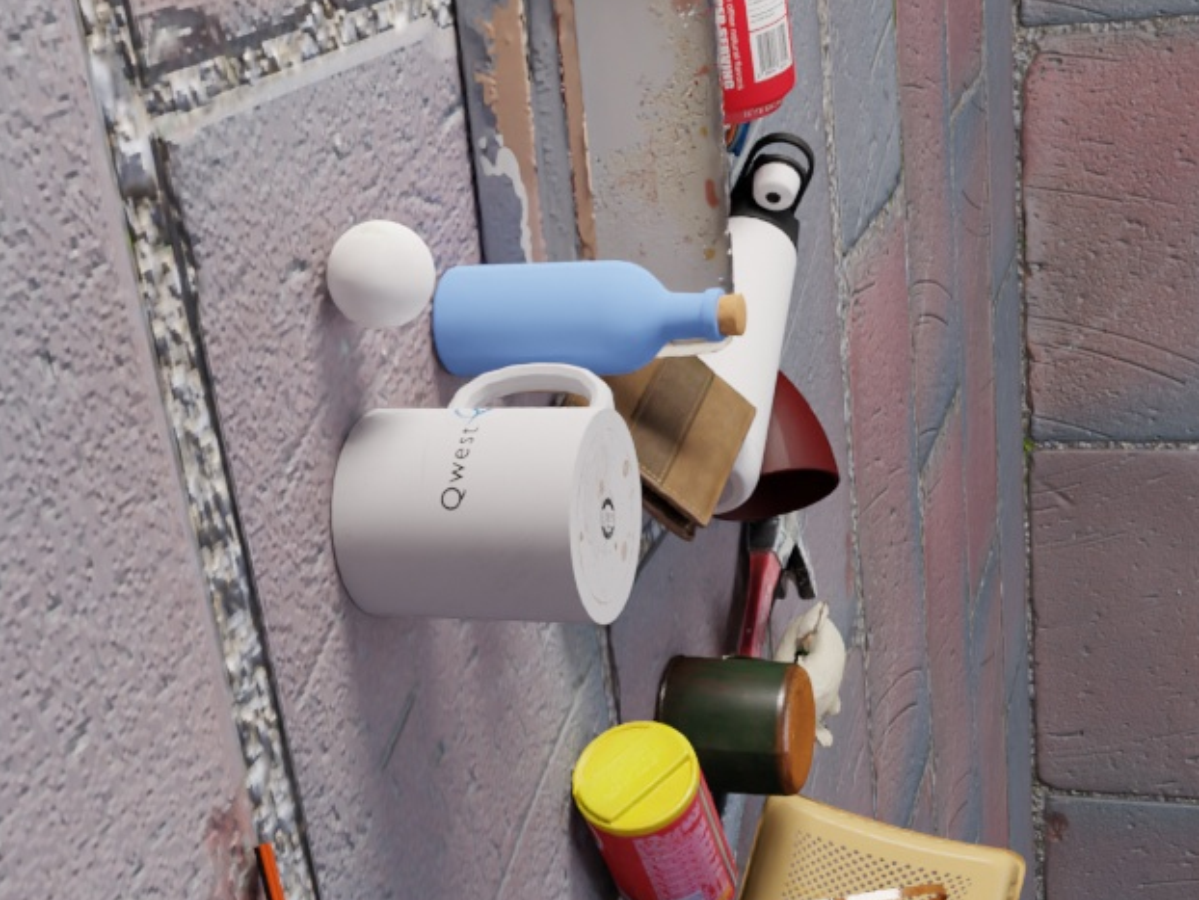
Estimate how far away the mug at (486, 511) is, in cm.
70.3
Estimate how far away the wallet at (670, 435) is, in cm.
93.3
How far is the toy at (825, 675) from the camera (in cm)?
118.7
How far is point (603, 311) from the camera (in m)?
0.724
